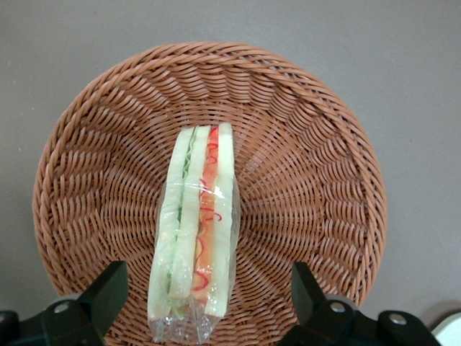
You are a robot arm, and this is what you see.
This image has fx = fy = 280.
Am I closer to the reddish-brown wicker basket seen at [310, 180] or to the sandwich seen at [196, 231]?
the sandwich
